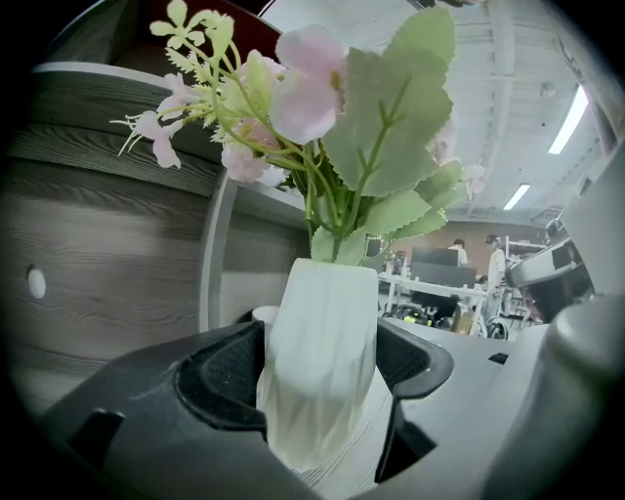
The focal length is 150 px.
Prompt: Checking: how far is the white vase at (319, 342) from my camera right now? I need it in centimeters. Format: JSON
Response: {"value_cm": 6.1}

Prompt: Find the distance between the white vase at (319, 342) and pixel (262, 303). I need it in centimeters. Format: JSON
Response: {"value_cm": 26.6}

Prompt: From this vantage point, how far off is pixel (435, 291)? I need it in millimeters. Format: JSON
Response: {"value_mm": 1513}

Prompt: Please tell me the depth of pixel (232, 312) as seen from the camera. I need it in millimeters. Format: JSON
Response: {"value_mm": 244}

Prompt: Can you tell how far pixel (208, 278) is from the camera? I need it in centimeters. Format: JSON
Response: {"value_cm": 10.6}

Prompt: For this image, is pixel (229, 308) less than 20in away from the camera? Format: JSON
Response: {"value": true}

